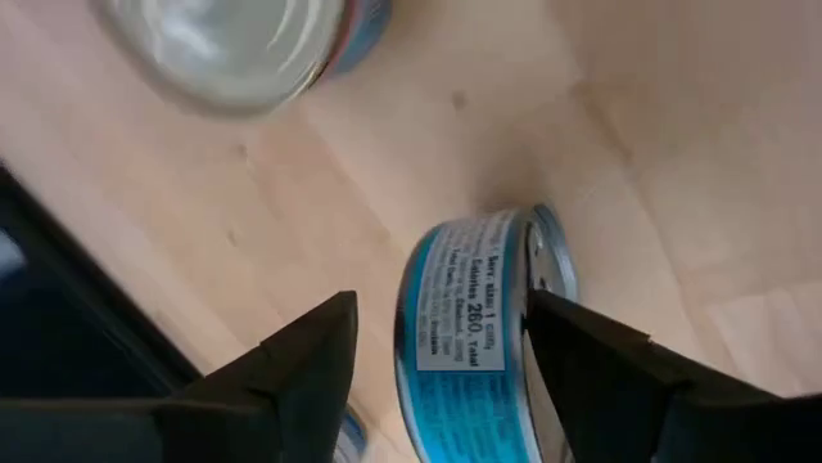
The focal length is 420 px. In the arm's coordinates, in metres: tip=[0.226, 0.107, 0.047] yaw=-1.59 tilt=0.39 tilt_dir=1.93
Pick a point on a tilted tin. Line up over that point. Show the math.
Tilted tin: pixel (482, 327)
Where the gripper would land: (452, 308)
Gap right in the image ≈ 0.010 m
Gap up in the image ≈ 0.008 m (measured in the arm's xy plane; from this camera angle, the point appears below the landing spot)
Image right, in the arm's axes = (cos(yaw), sin(yaw)) = (cos(-1.59), sin(-1.59)) = (-0.019, -1.000)
Image up, in the arm's axes = (-sin(yaw), cos(yaw)) = (1.000, -0.019)
Move = gap right × image right + gap up × image up = 0.010 × (-0.019, -1.000) + 0.008 × (1.000, -0.019) = (0.008, -0.010) m
New position = tip + move = (0.226, 0.107) + (0.008, -0.010) = (0.234, 0.097) m
Length of the move = √(0.008² + (-0.010)²) = 0.013 m
Lined up to begin with (within 0.02 m)? 0.013 < 0.02, so yes
